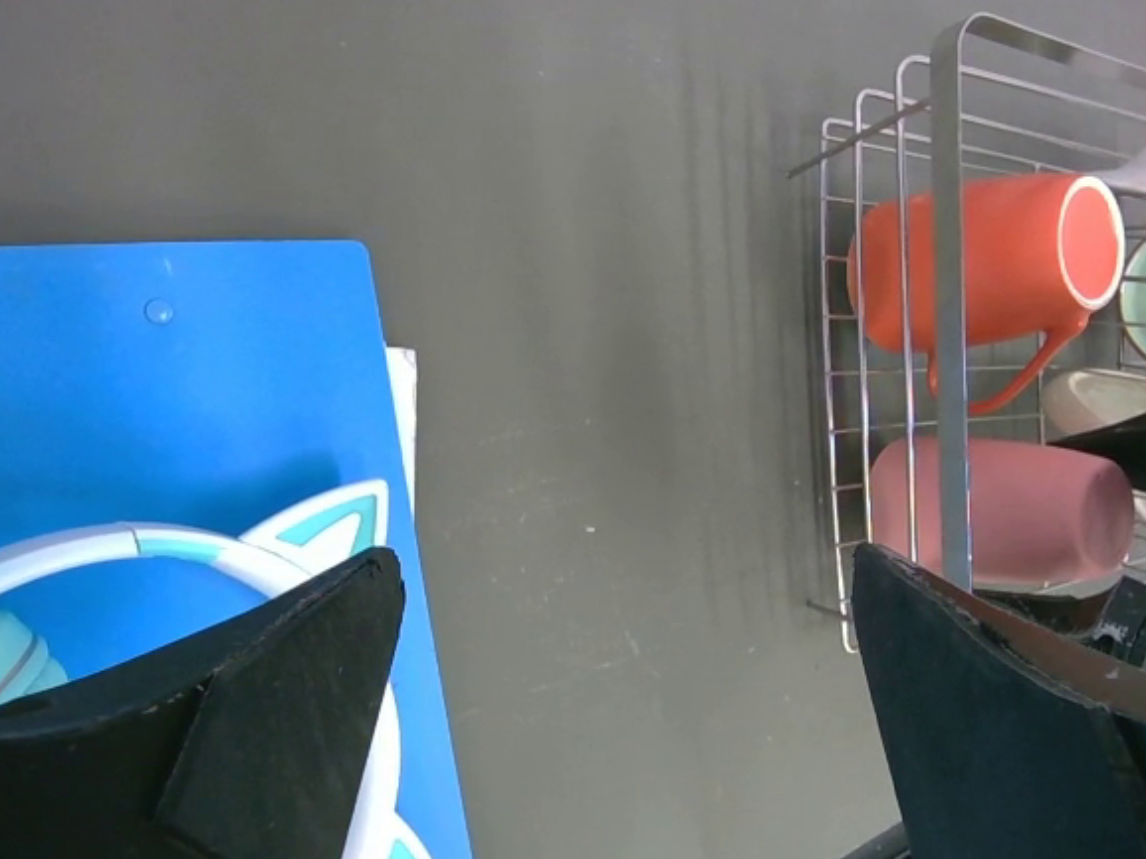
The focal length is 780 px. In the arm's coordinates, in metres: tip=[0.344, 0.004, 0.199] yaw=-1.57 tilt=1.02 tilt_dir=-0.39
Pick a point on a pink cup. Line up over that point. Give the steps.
Pink cup: at (996, 508)
Spot straight below the gripper: (392, 528)
Gap right in the picture ≈ 0.254 m
Gap up in the picture ≈ 0.006 m
Picture right, in the arm's axes = (cos(yaw), sin(yaw)) = (cos(-1.57), sin(-1.57)) = (0.001, -1.000)
Picture up, in the arm's axes = (-sin(yaw), cos(yaw)) = (1.000, 0.001)
Move = gap right · picture right + gap up · picture up = 0.254 · (0.001, -1.000) + 0.006 · (1.000, 0.001) = (0.006, -0.254) m
New position = tip + move = (0.344, 0.004) + (0.006, -0.254) = (0.350, -0.250) m
Length of the move = √(0.006² + (-0.254)²) = 0.254 m
Lined up before the move (within 0.02 m)? 0.254 ≥ 0.02, so no
